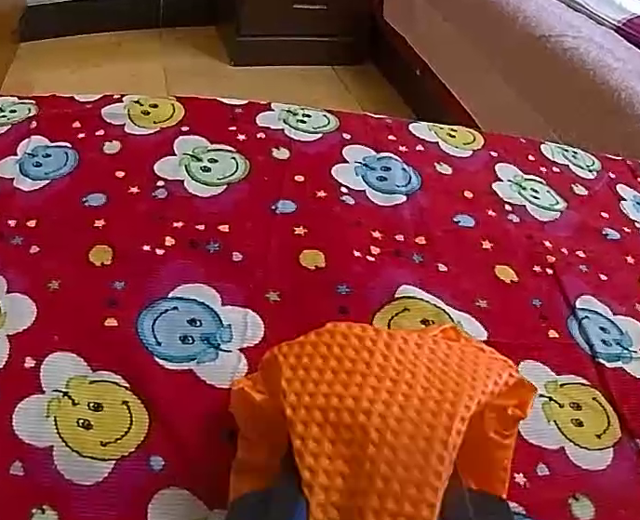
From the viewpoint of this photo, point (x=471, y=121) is 3.9 ft away.
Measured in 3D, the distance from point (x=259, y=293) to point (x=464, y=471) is 0.3 ft.
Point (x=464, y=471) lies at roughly 0.3 ft from the camera.
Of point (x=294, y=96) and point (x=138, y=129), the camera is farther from point (x=294, y=96).
